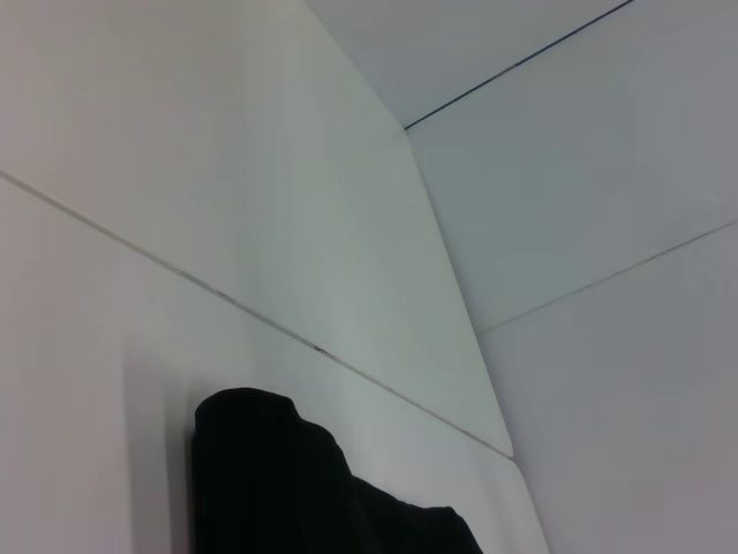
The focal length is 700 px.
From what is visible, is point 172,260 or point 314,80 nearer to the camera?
point 172,260

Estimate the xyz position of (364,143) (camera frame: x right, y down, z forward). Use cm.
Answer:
(0.5, -17.3, 88.4)

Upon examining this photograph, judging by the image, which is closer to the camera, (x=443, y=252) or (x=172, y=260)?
(x=172, y=260)

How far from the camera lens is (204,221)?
0.446 metres

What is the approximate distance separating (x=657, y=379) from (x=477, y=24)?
54.0 centimetres

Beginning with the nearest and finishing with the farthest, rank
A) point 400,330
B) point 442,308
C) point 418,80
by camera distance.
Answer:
point 400,330 → point 442,308 → point 418,80

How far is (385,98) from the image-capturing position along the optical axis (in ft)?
3.558

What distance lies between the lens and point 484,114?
1089 mm

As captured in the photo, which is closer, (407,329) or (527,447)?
(407,329)

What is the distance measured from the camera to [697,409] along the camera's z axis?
0.807 meters

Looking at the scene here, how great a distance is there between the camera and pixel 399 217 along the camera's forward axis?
2.894 feet

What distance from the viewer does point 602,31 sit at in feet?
3.363

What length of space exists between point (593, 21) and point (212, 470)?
0.937 m

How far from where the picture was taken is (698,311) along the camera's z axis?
33.12 inches

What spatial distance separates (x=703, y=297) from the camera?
2.763ft

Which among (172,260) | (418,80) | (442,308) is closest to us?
(172,260)

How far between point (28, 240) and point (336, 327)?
0.946 ft

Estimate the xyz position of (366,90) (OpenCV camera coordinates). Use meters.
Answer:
(0.007, -0.277, 1.021)

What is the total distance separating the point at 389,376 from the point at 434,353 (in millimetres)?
156

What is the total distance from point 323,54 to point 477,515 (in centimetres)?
57.4

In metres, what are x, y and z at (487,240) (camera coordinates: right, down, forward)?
(0.184, -0.060, 1.026)

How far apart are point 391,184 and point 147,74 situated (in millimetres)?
489

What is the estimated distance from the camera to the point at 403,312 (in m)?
0.731
